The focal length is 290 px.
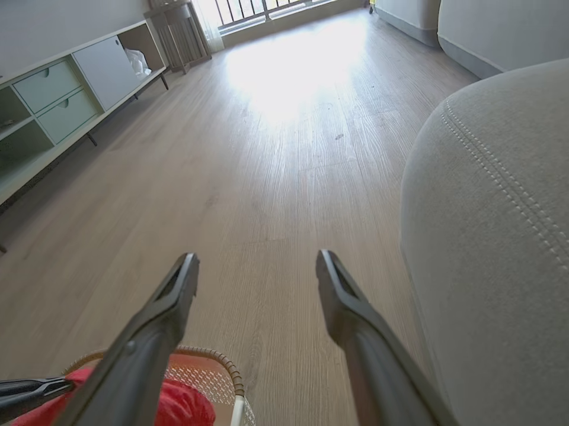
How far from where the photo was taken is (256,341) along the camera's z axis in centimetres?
53.4

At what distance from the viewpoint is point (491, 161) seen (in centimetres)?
25.6

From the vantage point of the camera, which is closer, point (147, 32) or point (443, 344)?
point (443, 344)

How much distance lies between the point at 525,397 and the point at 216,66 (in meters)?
2.841

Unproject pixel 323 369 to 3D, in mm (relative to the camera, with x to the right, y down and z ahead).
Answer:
(62, 250, 476)

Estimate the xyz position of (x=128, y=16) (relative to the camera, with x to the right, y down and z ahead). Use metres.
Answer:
(-1.371, -1.748, 2.432)

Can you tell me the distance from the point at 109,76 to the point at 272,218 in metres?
1.532

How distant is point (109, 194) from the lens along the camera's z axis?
1144mm

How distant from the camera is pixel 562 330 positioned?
0.539 feet

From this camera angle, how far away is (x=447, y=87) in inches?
44.07

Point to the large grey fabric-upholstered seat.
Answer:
(527,248)

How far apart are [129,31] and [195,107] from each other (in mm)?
906

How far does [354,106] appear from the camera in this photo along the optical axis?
1198 millimetres

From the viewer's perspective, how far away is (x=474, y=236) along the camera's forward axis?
24.9 cm

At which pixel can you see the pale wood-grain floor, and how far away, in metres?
(255, 154), 1.094 metres

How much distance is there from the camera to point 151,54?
2.148 metres

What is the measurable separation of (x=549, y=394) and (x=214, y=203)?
0.834m

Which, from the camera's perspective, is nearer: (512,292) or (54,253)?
(512,292)

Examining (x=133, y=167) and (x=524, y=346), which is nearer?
(x=524, y=346)
